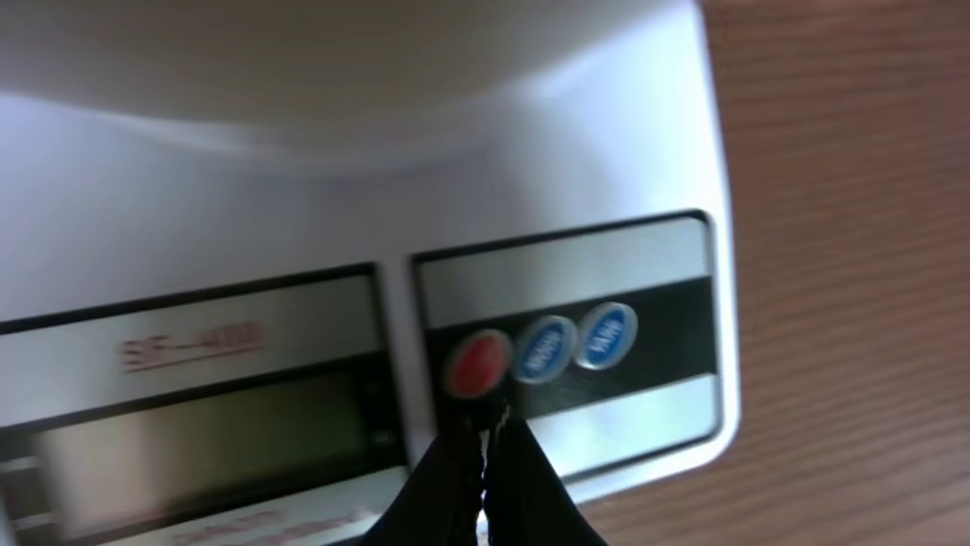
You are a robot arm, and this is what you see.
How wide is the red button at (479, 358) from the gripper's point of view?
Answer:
Roughly 0.5 in
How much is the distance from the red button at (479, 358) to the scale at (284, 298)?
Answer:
Roughly 1.5 in
